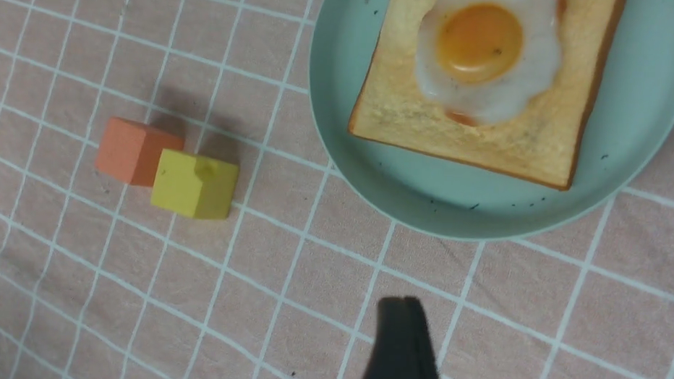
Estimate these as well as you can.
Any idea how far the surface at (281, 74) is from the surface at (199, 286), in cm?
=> Around 14.2 cm, point to point.
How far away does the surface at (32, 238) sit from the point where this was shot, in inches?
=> I'd estimate 18.8 in.
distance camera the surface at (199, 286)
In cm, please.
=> The camera is 41.0 cm from the surface at (199, 286).
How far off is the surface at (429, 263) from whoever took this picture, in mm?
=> Roughly 348 mm.
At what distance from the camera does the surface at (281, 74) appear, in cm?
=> Depth: 39.6 cm.
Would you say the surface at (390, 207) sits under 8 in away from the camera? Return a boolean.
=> False
